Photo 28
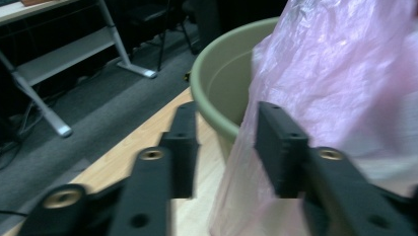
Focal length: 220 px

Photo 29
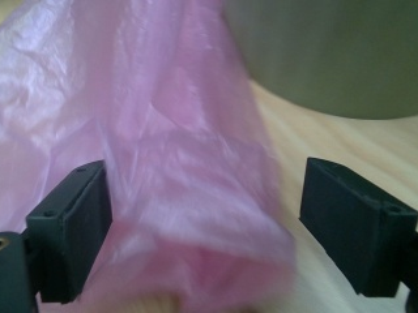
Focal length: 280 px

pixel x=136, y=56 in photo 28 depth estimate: 215 cm.
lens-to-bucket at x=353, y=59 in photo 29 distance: 14 cm.
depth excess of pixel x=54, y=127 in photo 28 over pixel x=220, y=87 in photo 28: 123 cm.
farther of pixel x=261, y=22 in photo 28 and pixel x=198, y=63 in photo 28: Pixel x=261, y=22 in photo 28.
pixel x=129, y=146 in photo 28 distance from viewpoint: 41 cm.
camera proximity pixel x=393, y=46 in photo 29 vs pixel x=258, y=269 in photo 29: Pixel x=258, y=269 in photo 29.
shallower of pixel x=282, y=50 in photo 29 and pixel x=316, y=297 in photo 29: Pixel x=316, y=297 in photo 29.
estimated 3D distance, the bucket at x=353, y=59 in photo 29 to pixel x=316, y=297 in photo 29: 11 cm.
